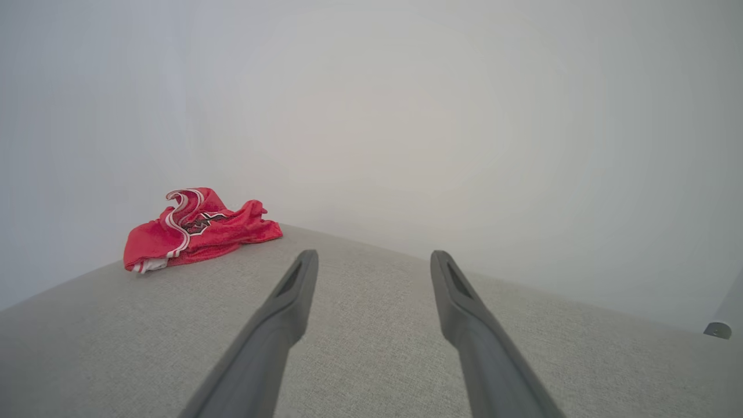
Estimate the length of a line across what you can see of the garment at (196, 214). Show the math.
True size ≈ 12.3 cm
Opposite edges: (191, 189), (205, 259)
Size in the image = √((205 − 191)² + (259 − 189)²) = 71 px
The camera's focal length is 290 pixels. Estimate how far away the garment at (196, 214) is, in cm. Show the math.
Distance from the camera = focal length × true size ÷ size in the image = 290 × 12.3 ÷ 71 = 50.2 cm
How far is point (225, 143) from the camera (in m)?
0.891
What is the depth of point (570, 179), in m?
0.492
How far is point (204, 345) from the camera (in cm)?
29.4
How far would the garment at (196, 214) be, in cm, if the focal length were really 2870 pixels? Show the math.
Distance from the camera = focal length × true size ÷ size in the image = 2870 × 12.3 ÷ 71 = 497.2 cm
